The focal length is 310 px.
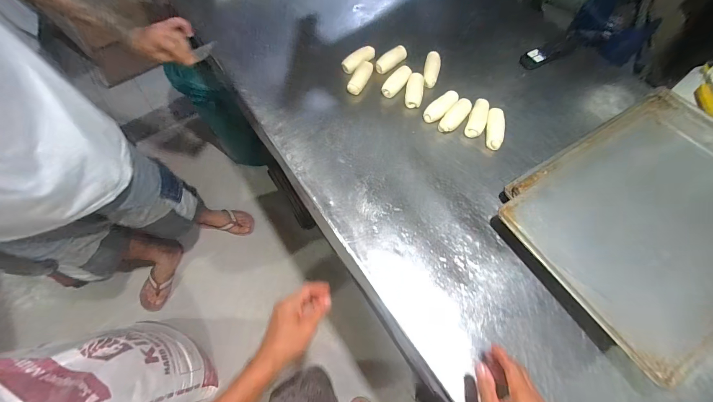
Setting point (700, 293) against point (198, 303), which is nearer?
point (700, 293)

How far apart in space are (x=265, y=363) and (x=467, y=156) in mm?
545

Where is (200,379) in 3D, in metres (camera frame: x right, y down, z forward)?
(-0.510, 0.584, 0.998)

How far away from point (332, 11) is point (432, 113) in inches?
18.43

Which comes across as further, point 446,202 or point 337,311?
point 337,311

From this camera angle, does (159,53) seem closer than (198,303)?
Yes

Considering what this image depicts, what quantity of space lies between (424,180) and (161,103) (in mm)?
1684

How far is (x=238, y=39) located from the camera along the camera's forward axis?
765mm

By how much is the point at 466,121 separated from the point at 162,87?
182.6 cm

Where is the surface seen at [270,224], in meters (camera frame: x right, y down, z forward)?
(-0.396, 0.109, 1.402)

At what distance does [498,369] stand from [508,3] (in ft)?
3.25

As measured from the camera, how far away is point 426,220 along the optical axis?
60.0cm

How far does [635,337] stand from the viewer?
0.46 meters

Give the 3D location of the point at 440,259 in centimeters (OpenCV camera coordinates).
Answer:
(15.6, 10.8, 56.4)

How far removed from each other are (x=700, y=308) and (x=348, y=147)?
656 mm

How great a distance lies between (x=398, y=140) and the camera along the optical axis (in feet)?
2.24

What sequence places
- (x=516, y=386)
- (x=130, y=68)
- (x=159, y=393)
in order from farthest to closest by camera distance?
1. (x=130, y=68)
2. (x=159, y=393)
3. (x=516, y=386)

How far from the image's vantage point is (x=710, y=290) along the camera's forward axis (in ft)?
1.59

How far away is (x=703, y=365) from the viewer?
0.46 m

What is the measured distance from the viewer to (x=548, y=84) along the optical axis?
2.441 ft

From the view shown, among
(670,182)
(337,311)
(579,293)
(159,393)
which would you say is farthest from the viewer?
(337,311)

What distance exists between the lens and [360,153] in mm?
666

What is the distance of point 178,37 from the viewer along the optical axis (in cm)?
66.5
